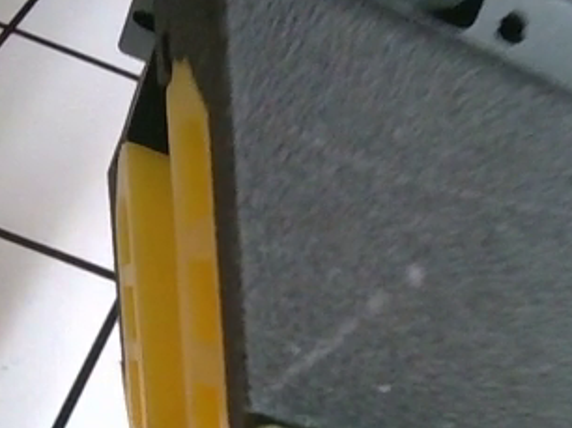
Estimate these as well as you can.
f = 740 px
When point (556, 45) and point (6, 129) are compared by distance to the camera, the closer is point (556, 45).
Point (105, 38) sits 13.8 inches from the camera.
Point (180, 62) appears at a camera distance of 2.5 inches.
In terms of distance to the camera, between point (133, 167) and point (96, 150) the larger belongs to point (96, 150).
